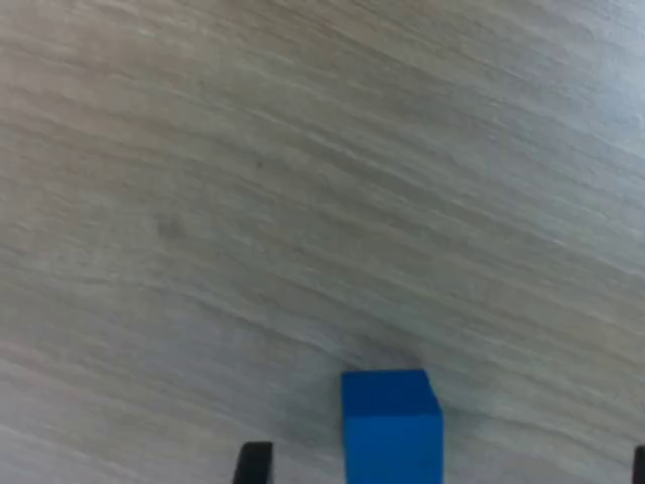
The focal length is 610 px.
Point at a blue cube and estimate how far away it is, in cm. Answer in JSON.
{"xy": [393, 420], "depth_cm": 15.8}
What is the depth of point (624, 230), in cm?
17.3
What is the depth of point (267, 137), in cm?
16.3
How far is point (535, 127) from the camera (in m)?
0.164
